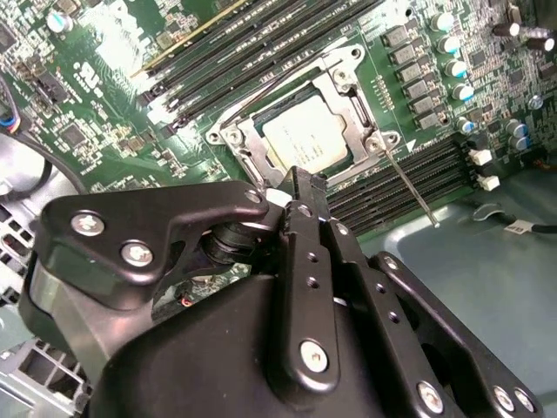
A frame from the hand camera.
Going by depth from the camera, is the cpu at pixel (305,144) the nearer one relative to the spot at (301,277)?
no

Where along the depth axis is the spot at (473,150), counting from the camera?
20.5 cm

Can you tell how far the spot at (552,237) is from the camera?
18.1 cm

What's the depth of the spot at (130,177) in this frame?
22.3 cm

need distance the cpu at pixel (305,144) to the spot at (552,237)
14.2 cm

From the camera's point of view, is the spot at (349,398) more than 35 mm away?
yes

